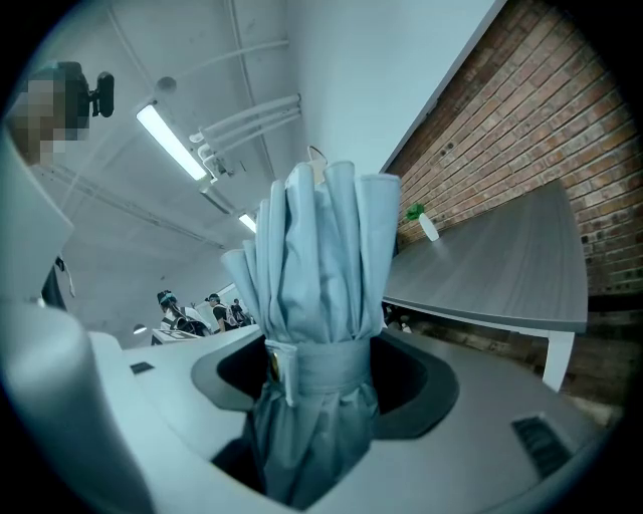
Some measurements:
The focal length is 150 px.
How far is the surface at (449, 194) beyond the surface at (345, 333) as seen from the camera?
0.746 m.

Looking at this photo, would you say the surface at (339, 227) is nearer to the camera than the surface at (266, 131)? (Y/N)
Y.

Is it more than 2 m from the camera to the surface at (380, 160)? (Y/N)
N.

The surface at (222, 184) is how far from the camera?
1.962 m.

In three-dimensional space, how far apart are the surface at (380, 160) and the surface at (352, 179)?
1.306 m.

